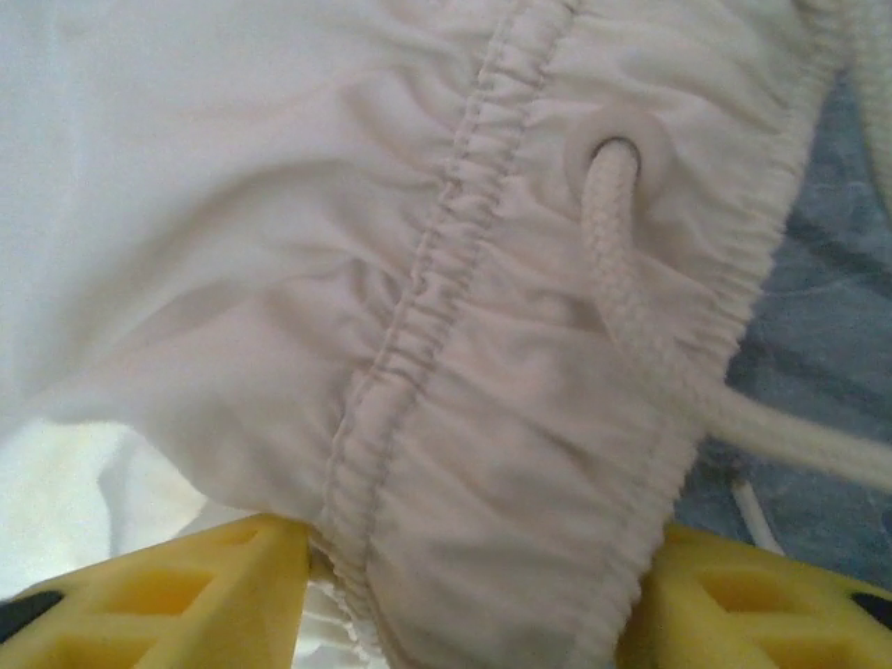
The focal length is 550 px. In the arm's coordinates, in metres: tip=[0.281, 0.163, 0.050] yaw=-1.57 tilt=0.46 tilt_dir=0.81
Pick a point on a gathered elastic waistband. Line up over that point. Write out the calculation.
Gathered elastic waistband: pixel (460, 460)
Spot straight below the gripper: (453, 534)
Gap right in the image ~ 0.007 m
Gap up in the image ~ 0.019 m
Image right, in the arm's axes = (cos(yaw), sin(yaw)) = (cos(-1.57), sin(-1.57)) = (0.001, -1.000)
Image up, in the arm's axes = (-sin(yaw), cos(yaw)) = (1.000, 0.001)
Move = gap right * image right + gap up * image up = 0.007 * (0.001, -1.000) + 0.019 * (1.000, 0.001) = (0.019, -0.007) m
Goal = tip + move = (0.281, 0.163) + (0.019, -0.007) = (0.300, 0.156) m
Distance to move = sqrt(0.019**2 + (-0.007)**2) = 0.02025 m
Already lined up (within 0.02 m)? 0.02025 >= 0.02, so no
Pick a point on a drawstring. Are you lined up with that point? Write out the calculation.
Drawstring: pixel (627, 279)
Spot straight below the gripper: (453, 534)
Gap right in the image ~ 0.027 m
Gap up in the image ~ 0.044 m
Image right, in the arm's axes = (cos(yaw), sin(yaw)) = (cos(-1.57), sin(-1.57)) = (0.001, -1.000)
Image up, in the arm's axes = (-sin(yaw), cos(yaw)) = (1.000, 0.001)
Move = gap right * image right + gap up * image up = 0.027 * (0.001, -1.000) + 0.044 * (1.000, 0.001) = (0.044, -0.027) m
Goal = tip + move = (0.281, 0.163) + (0.044, -0.027) = (0.325, 0.136) m
Distance to move = sqrt(0.044**2 + (-0.027)**2) = 0.052 m
Lined up (within 0.02 m)? 0.052 >= 0.02, so no
